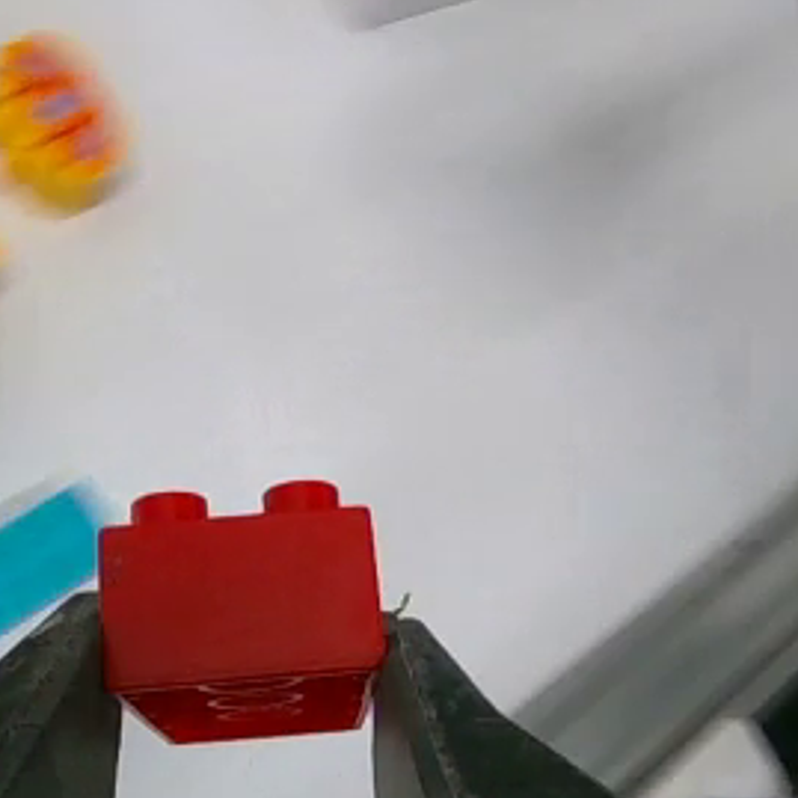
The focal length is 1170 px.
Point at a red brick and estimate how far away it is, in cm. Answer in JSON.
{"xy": [241, 618], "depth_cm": 13.2}
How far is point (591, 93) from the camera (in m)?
0.619
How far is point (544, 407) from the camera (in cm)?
55.2
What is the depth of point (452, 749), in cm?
9.5
